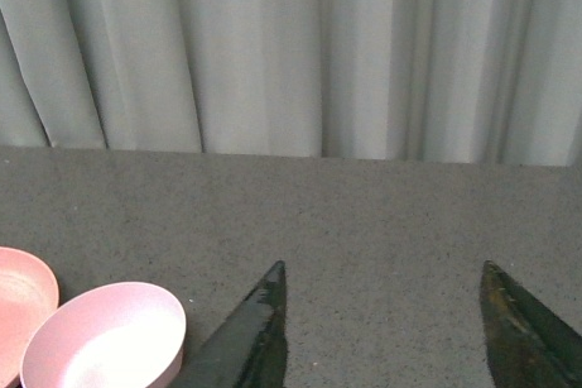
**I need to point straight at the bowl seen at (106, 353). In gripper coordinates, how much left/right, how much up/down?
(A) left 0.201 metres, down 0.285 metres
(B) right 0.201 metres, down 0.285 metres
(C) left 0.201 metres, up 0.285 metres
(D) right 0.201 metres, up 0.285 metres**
A

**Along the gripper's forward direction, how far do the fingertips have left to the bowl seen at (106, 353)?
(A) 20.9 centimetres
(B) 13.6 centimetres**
A

